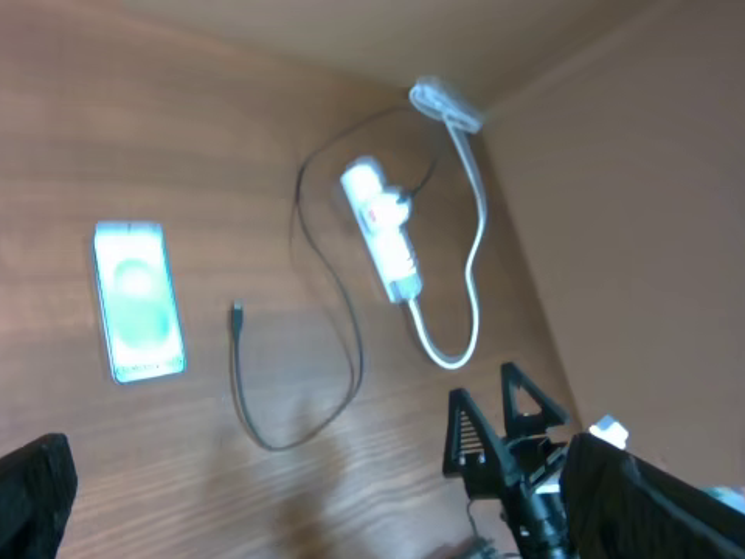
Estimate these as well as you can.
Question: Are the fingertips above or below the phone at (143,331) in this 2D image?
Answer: The fingertips appear below the phone at (143,331) in the 2D image.

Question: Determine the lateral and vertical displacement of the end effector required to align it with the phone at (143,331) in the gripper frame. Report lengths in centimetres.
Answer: The gripper should go 17 cm to the left and 18 cm down.

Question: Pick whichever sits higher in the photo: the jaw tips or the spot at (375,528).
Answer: In the photo, the jaw tips appear higher than the spot at (375,528).

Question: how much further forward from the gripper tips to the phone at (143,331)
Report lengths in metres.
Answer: Around 0.34 m forward.

